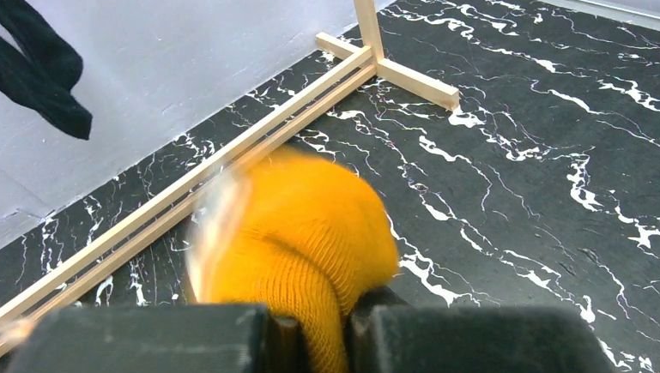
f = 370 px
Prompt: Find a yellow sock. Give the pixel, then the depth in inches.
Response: (305,227), 4.0 inches

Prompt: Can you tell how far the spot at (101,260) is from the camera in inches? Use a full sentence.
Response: The picture puts the spot at (101,260) at a depth of 16.0 inches.

